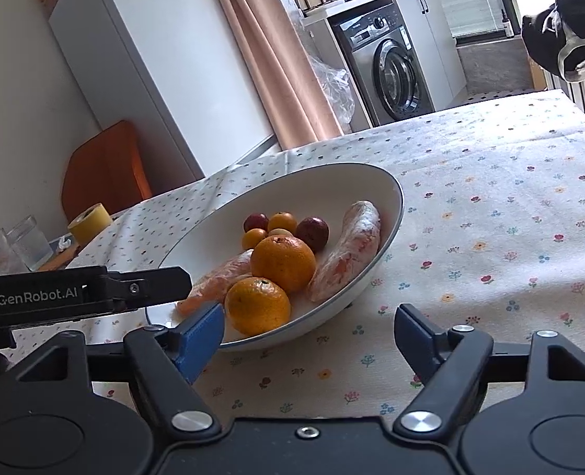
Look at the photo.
camera-to-bowl at (348,184) distance ... 32.2 cm
3D dist the bowl at (348,184) to the point at (270,342) ... 16.4 cm
depth of the orange chair at (103,174) ... 126.2 cm
the point at (457,280) range from camera ... 21.7 cm
further back: the point at (148,200) or the point at (6,300) ... the point at (148,200)
the point at (260,140) observed depth ... 129.1 cm
